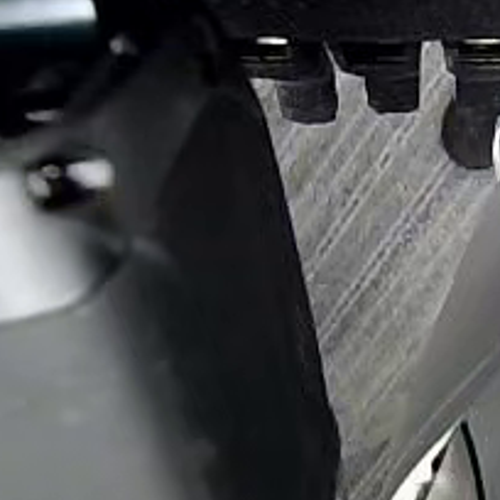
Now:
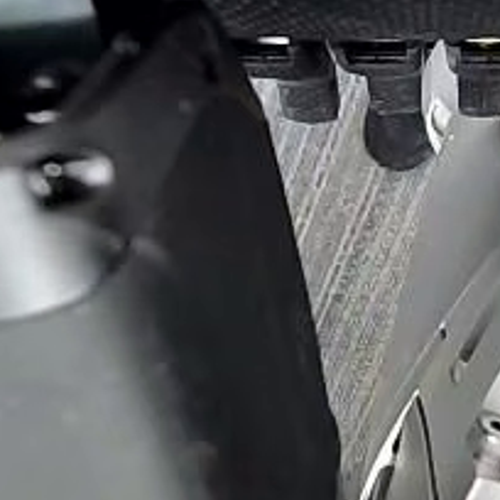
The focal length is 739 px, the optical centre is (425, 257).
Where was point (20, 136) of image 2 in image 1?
on the gripper
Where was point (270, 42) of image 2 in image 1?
on the gripper
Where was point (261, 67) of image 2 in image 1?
on the gripper
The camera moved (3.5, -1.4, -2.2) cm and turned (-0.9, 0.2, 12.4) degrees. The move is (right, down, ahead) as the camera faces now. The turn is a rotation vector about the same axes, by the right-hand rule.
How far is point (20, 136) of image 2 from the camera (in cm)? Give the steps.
In image 1: it moves with the camera, so can't triangulate
Depth by eye ≈ 4.2 cm
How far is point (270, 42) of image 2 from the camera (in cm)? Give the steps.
In image 1: it moves with the camera, so can't triangulate
Depth by eye ≈ 9.5 cm
